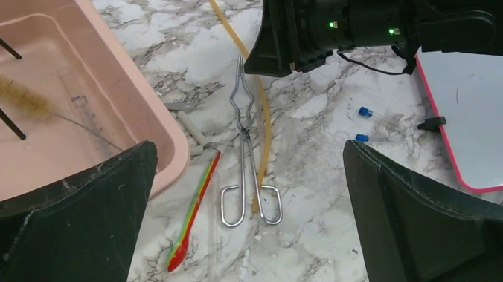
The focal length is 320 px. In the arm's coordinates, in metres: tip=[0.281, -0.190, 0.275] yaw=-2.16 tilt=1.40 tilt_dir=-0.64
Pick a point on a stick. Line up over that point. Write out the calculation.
Stick: pixel (195, 211)
Going straight down, the gripper lands at: (190, 233)
Error right in the image: about 0.003 m
Error up in the image: about 0.025 m
Image right, in the arm's axes = (cos(yaw), sin(yaw)) = (cos(-2.16), sin(-2.16)) = (-0.556, -0.831)
Image up, in the arm's axes = (-sin(yaw), cos(yaw)) = (0.831, -0.556)
Move = error right * image right + error up * image up = 0.003 * (-0.556, -0.831) + 0.025 * (0.831, -0.556) = (0.019, -0.016) m
Goal = tip + move = (0.281, -0.190) + (0.019, -0.016) = (0.300, -0.206) m
Distance to move = sqrt(0.019^2 + (-0.016)^2) = 0.025 m
Lined up already (within 0.02 m)? 0.025 >= 0.02, so no
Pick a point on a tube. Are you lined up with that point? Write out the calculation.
Tube: pixel (235, 37)
Going straight down, the gripper lands at: (190, 233)
Error right in the image: about 0.037 m
Error up in the image: about 0.289 m
Image right, in the arm's axes = (cos(yaw), sin(yaw)) = (cos(-2.16), sin(-2.16)) = (-0.556, -0.831)
Image up, in the arm's axes = (-sin(yaw), cos(yaw)) = (0.831, -0.556)
Move = error right * image right + error up * image up = 0.037 * (-0.556, -0.831) + 0.289 * (0.831, -0.556) = (0.220, -0.191) m
Goal = tip + move = (0.281, -0.190) + (0.220, -0.191) = (0.501, -0.381) m
Distance to move = sqrt(0.220^2 + (-0.191)^2) = 0.291 m
Lined up (within 0.02 m)? 0.291 >= 0.02, so no
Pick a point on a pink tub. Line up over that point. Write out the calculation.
Pink tub: pixel (127, 84)
Going straight down, the gripper lands at: (190, 233)
Error right in the image: about -0.079 m
Error up in the image: about 0.100 m
Image right, in the arm's axes = (cos(yaw), sin(yaw)) = (cos(-2.16), sin(-2.16)) = (-0.556, -0.831)
Image up, in the arm's axes = (-sin(yaw), cos(yaw)) = (0.831, -0.556)
Move = error right * image right + error up * image up = -0.079 * (-0.556, -0.831) + 0.100 * (0.831, -0.556) = (0.127, 0.010) m
Goal = tip + move = (0.281, -0.190) + (0.127, 0.010) = (0.408, -0.180) m
Distance to move = sqrt(0.127^2 + 0.010^2) = 0.127 m
Lined up already (within 0.02 m)? 0.127 >= 0.02, so no
